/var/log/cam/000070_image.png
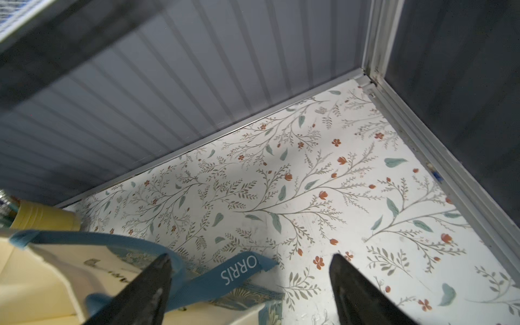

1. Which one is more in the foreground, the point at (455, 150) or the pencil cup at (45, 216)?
The point at (455, 150)
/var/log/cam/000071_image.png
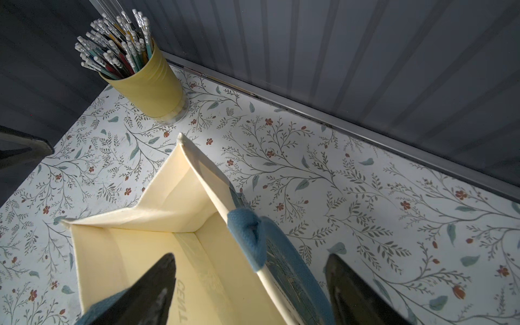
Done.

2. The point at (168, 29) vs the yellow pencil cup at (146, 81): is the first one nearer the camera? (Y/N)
N
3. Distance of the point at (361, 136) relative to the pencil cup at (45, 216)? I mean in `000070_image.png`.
749 millimetres
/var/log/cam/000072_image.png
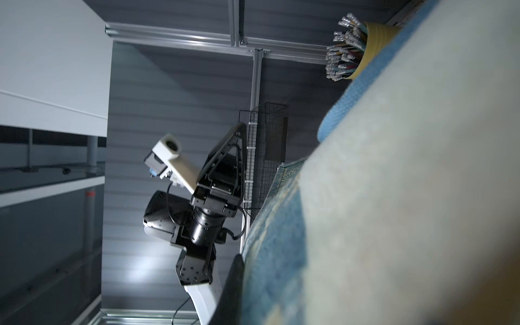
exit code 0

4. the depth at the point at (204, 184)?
234 millimetres
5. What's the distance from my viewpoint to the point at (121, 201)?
694 millimetres
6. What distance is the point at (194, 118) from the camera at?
700 millimetres
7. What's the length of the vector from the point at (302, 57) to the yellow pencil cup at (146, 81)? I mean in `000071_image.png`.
296 millimetres
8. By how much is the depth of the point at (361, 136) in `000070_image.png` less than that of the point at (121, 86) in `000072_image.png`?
325 millimetres
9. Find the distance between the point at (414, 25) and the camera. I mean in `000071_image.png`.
233 millimetres
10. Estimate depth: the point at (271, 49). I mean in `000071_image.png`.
372 millimetres
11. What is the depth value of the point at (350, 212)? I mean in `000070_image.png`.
307 millimetres
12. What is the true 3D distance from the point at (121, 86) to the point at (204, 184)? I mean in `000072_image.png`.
681 millimetres
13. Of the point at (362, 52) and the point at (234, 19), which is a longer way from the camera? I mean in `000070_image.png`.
The point at (362, 52)
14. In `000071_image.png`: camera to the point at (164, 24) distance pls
474 millimetres
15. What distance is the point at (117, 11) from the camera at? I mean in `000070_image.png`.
304 millimetres
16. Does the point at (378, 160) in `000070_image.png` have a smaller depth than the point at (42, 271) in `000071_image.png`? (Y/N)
Y
